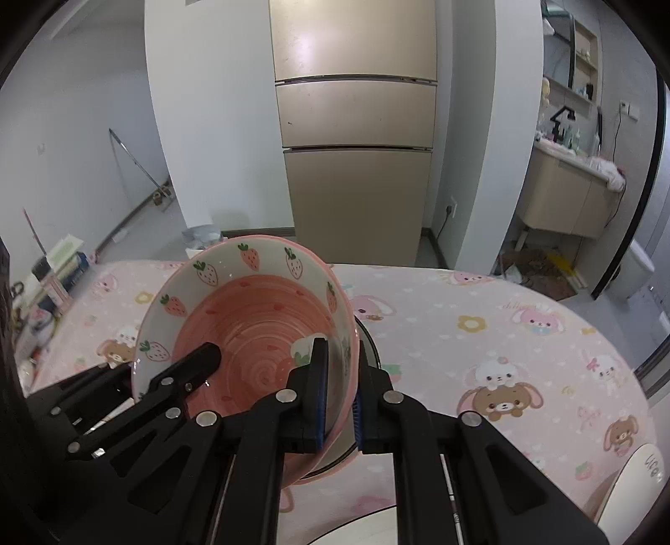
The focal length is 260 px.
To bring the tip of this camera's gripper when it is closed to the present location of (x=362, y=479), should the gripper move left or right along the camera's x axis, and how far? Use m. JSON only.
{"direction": "right", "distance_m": 0.019}

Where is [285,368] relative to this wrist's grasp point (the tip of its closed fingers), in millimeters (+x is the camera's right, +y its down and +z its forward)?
(-29, 15, 12)

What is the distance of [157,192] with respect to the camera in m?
2.400

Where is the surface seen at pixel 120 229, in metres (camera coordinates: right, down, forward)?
(-2.255, -0.529, 1.981)

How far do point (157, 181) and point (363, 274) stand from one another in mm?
3331

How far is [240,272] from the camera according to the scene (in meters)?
0.140

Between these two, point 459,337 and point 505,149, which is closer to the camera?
point 459,337

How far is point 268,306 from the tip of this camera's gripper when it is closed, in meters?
0.049

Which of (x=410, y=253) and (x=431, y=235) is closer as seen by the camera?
(x=410, y=253)

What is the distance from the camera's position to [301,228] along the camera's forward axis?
40.33 inches

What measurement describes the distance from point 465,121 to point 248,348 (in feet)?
4.117

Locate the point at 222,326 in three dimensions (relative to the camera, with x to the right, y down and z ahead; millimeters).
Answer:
(-69, 29, 148)

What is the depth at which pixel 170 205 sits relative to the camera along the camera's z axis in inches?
89.41

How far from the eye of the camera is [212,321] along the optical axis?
14.5 cm

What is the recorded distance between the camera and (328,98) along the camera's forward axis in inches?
26.18

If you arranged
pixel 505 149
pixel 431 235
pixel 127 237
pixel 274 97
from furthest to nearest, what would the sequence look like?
pixel 127 237, pixel 431 235, pixel 274 97, pixel 505 149

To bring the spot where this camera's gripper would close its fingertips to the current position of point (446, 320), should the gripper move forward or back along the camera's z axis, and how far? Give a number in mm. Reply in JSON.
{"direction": "forward", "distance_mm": 122}

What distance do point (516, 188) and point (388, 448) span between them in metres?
1.218

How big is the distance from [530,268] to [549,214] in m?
0.546

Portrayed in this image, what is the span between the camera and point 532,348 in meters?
0.213

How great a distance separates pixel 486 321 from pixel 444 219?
1.217 meters

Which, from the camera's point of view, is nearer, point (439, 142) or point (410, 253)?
point (410, 253)

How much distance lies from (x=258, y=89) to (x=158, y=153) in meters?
2.300

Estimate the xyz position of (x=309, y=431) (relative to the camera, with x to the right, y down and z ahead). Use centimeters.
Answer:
(-0.7, 4.3, 6.4)

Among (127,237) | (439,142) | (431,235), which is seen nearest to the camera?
(439,142)

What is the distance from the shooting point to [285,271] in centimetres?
13.3

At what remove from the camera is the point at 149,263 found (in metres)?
0.345
